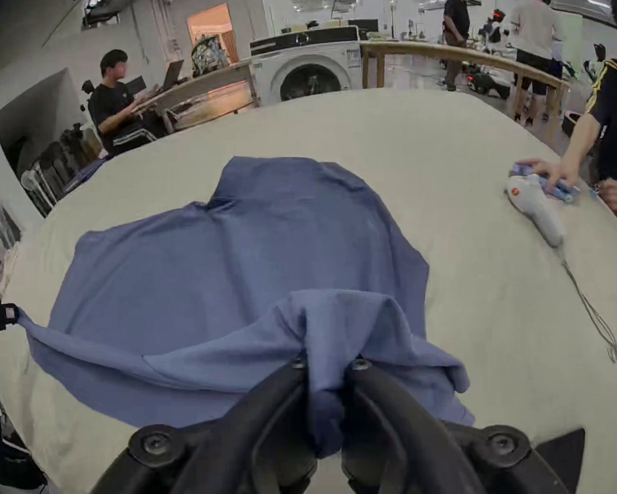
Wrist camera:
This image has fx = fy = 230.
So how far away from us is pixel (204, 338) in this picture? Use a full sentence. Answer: The depth of pixel (204, 338) is 22.5 cm.
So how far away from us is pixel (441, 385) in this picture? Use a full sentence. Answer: The depth of pixel (441, 385) is 11.5 cm.
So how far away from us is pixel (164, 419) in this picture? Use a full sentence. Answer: The depth of pixel (164, 419) is 14.4 cm.
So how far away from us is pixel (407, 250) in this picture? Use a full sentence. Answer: The depth of pixel (407, 250) is 22.7 cm.
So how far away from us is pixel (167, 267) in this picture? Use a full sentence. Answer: The depth of pixel (167, 267) is 29.9 cm.
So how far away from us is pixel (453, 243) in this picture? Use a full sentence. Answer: The depth of pixel (453, 243) is 23.9 cm.
